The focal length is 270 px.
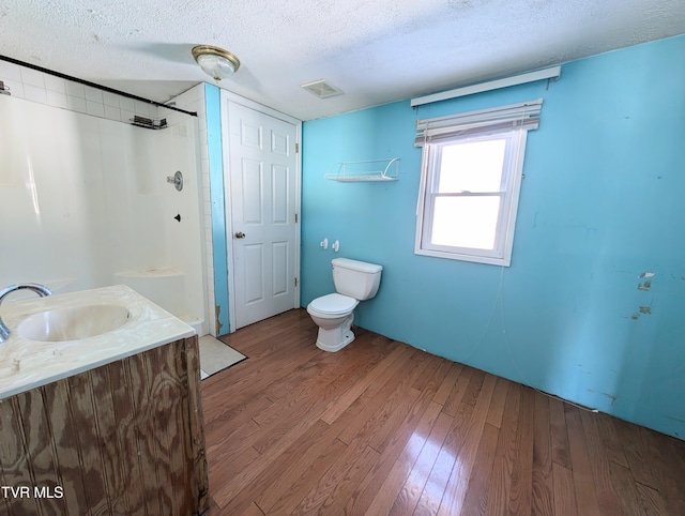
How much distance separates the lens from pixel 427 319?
7.33 feet

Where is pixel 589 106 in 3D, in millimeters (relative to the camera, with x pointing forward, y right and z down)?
(1531, 1388, -852)

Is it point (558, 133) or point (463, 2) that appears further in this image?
point (558, 133)

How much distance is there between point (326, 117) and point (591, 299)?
98.4 inches

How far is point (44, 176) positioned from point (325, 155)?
220cm

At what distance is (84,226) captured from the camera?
2.26m

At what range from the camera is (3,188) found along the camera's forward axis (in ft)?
6.13

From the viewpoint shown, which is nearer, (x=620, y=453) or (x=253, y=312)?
(x=620, y=453)

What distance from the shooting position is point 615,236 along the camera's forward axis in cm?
152

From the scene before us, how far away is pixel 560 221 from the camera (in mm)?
1663

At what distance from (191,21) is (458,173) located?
5.97 ft

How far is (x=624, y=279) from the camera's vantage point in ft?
5.00

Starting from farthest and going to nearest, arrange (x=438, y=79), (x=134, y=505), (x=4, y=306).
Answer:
1. (x=438, y=79)
2. (x=4, y=306)
3. (x=134, y=505)

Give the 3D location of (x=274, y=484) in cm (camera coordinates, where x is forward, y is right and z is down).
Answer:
(118, -29, 98)

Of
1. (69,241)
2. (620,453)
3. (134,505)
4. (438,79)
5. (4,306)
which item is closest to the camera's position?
(134,505)

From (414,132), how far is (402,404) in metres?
1.94

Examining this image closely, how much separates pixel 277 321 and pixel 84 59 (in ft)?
7.77

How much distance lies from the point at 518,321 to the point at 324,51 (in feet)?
6.81

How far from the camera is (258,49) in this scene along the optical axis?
60.1 inches

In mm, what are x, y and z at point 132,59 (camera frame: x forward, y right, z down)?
(1679, -1297, -1225)

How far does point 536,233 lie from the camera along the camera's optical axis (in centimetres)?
174

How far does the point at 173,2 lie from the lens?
118 cm

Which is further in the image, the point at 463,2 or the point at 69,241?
the point at 69,241
